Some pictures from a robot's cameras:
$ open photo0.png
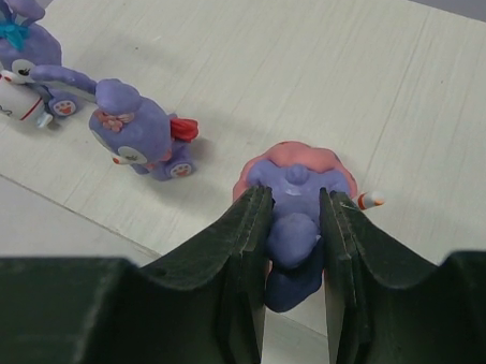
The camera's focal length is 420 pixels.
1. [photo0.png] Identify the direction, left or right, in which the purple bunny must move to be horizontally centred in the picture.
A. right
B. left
A. right
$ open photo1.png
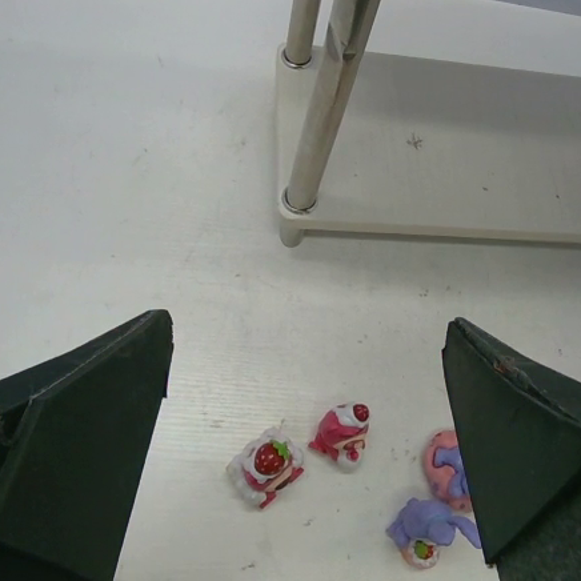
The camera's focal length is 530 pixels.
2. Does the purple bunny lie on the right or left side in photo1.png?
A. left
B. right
B. right
